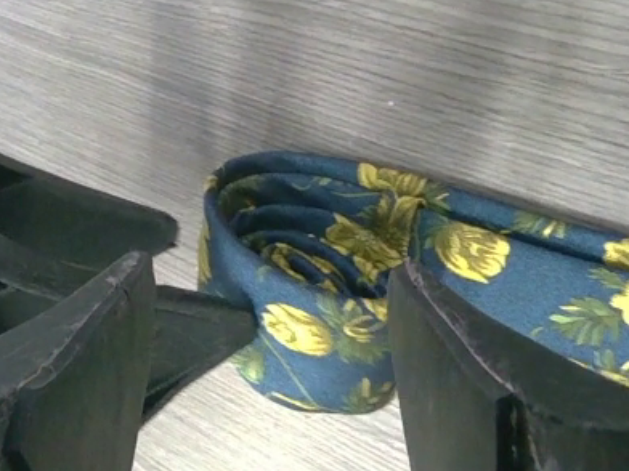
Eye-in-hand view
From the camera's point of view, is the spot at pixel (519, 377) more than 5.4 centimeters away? Yep.
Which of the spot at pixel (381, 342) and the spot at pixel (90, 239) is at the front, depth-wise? The spot at pixel (381, 342).
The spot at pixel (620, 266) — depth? Approximately 21.0 centimeters.
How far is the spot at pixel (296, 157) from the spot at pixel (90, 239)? Approximately 8.0 centimeters.
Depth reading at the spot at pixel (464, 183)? Approximately 22.9 centimeters.
